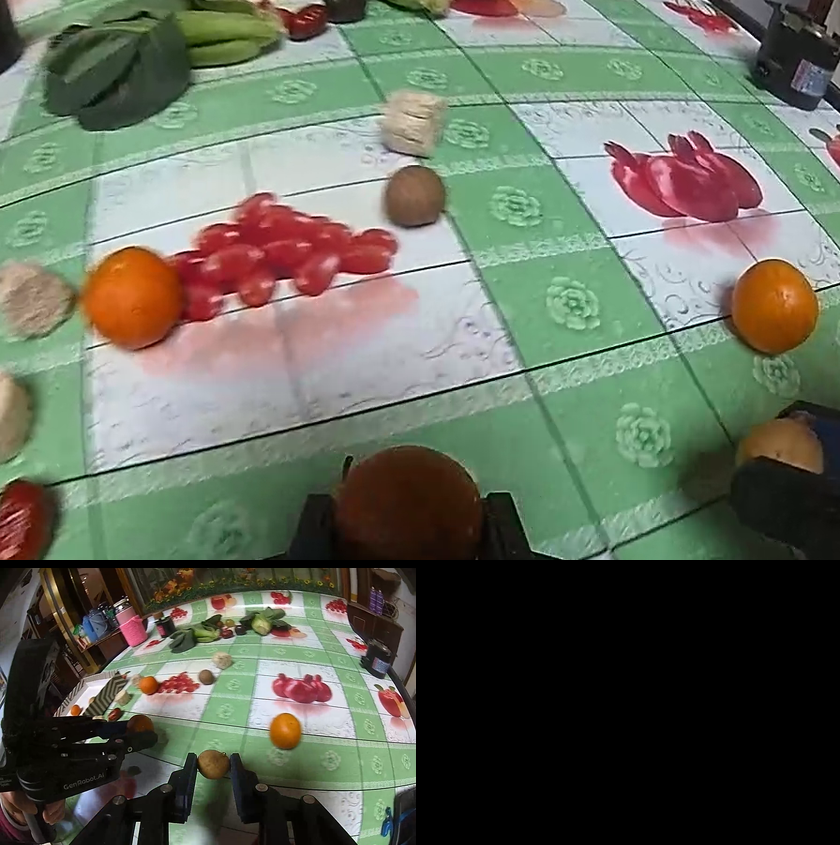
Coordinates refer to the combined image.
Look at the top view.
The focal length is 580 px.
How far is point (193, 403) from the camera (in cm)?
16.4
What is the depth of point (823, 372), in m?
0.18
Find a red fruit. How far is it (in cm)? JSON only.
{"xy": [19, 528], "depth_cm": 12.5}
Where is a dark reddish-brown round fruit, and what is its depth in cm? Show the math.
Pixel: (406, 519)
Edges: (335, 523), (482, 523)
Size in the image = 482 − 335 = 147 px
Real size ≈ 2.8 cm
Depth = focal length × real size / size in the image = 580 × 2.8 / 147 = 11.0 cm
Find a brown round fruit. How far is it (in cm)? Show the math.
Pixel: (413, 196)
Edges: (382, 197), (447, 197)
Size in the image = 447 − 382 = 65 px
Real size ≈ 2.2 cm
Depth = focal length × real size / size in the image = 580 × 2.2 / 65 = 19.6 cm
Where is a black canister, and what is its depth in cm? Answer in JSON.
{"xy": [801, 52], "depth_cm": 27.5}
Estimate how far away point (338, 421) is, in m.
0.16
